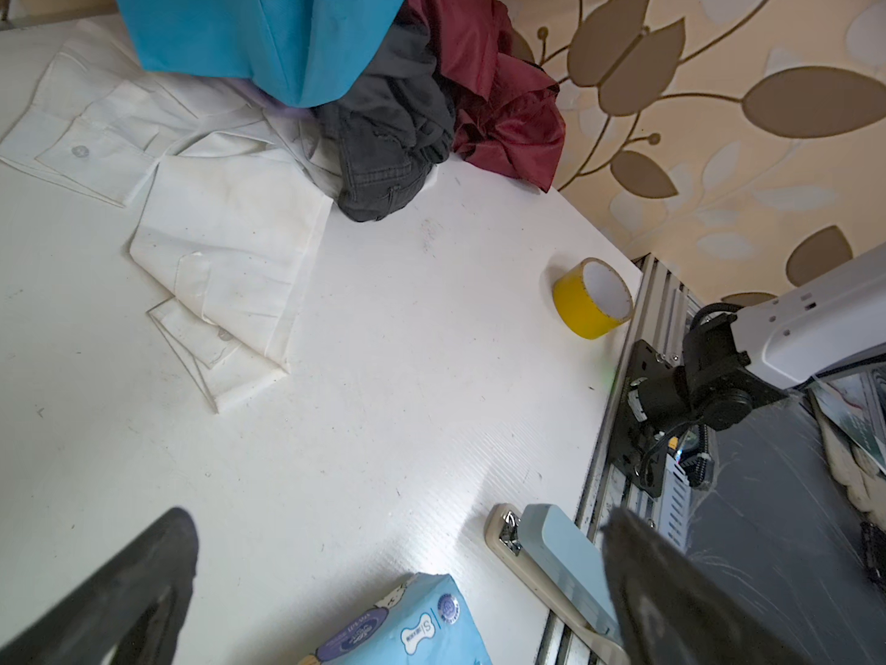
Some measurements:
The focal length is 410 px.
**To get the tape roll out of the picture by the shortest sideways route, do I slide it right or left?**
Right

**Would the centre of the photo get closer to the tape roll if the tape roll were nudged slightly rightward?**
No

